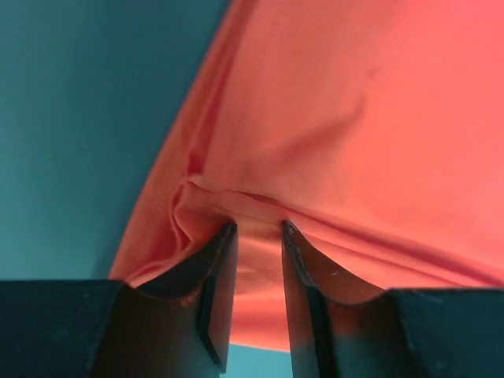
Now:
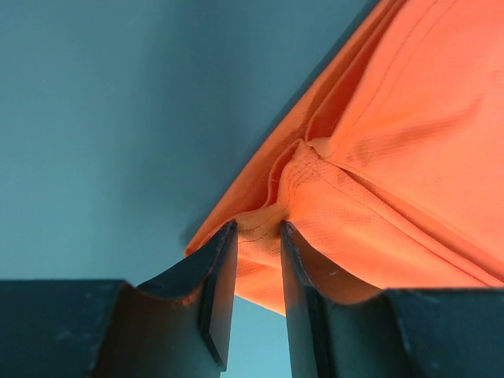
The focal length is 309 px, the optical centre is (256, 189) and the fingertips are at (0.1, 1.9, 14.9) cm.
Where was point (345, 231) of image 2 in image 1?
[262, 248]
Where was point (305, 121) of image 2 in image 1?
[183, 154]
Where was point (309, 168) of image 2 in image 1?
[200, 202]
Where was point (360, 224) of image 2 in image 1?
[274, 239]
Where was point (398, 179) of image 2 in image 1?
[301, 193]
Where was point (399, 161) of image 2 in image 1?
[294, 175]
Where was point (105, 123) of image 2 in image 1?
out of view
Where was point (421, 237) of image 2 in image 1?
[342, 240]
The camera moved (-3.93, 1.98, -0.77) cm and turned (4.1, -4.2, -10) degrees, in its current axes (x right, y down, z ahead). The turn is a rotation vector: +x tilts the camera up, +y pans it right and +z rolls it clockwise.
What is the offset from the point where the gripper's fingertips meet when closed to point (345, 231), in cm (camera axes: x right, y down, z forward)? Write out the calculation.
Same point in image 1: (262, 248)
Lens distortion: small
Corrected for the turn = (262, 248) rotated by (-4.1, 4.2, 10) degrees = (272, 274)
Disparity in x = 272 - 345 = -73 px
Pixels from centre = 272 - 256 = 16 px
Depth = (focal length * move right - pixels from centre * move ahead) / disparity = (309 * (-3.93) - 16 * (-0.77)) / (-73) = (-1214.37 - (-12.32)) / (-73) = -1202.05 / (-73) = 16.5 cm
Right of the camera = (x - centre x) * depth / focal length = (345 - 256) * 16.5 / 309 = 4.8 cm
Down from the camera = (y - centre y) * depth / focal length = (231 - 189) * 16.5 / 309 = 2.2 cm
Offset = (right, down, depth) - fingertips = (4.8, 2.2, 16.5) - (0.1, 1.9, 14.9) = (4.7, 0.3, 1.6) cm
Between the fingers? maybe
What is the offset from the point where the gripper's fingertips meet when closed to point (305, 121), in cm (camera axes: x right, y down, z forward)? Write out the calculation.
Same point in image 1: (183, 154)
Lens distortion: small
Corrected for the turn = (183, 154) rotated by (-4.1, 4.2, 10) degrees = (212, 167)
Disparity in x = 212 - 305 = -93 px
Pixels from centre = 212 - 256 = -44 px
Depth = (focal length * move right - pixels from centre * move ahead) / disparity = (309 * (-3.93) - (-44) * (-0.77)) / (-93) = (-1214.37 - 33.88) / (-93) = -1248.25 / (-93) = 13.4 cm
Right of the camera = (x - centre x) * depth / focal length = (305 - 256) * 13.4 / 309 = 2.1 cm
Down from the camera = (y - centre y) * depth / focal length = (121 - 189) * 13.4 / 309 = -2.9 cm
Offset = (right, down, depth) - fingertips = (2.1, -2.9, 13.4) - (0.1, 1.9, 14.9) = (2.0, -4.8, -1.5) cm
Between the fingers? no
